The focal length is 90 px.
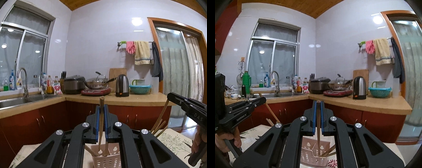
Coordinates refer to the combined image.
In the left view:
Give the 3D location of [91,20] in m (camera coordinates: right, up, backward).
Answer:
(-0.228, 1.302, -1.373)

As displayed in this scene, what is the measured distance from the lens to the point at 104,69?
1.329 meters

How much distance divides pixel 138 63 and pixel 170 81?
76.5 centimetres

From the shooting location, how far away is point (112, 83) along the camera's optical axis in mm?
1219

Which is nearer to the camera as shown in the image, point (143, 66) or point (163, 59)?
point (143, 66)

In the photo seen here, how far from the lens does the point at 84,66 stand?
1.448m

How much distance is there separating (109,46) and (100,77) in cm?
63.2

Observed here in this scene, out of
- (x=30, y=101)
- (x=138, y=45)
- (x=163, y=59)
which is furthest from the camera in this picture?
(x=163, y=59)

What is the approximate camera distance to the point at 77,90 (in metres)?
1.040

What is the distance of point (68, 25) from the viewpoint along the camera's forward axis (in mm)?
1567

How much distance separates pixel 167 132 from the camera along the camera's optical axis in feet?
1.322

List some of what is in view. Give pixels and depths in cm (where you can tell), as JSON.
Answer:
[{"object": "L-shaped counter", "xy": [135, 99], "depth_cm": 72.0}, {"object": "leaf-patterned cloth", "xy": [173, 141]}, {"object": "sink", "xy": [17, 101]}, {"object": "upright wooden chopstick", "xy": [101, 115]}, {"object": "sliding glass door", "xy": [181, 76]}, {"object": "pink perforated utensil basket", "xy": [106, 161]}]

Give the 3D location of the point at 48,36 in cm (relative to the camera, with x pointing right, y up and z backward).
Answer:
(-105.3, 92.7, -120.2)

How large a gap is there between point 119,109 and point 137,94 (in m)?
0.389

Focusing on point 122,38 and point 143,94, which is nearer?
point 143,94

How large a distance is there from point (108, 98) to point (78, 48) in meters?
1.177

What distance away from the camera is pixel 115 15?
121.2 centimetres

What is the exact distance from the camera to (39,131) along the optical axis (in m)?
0.500
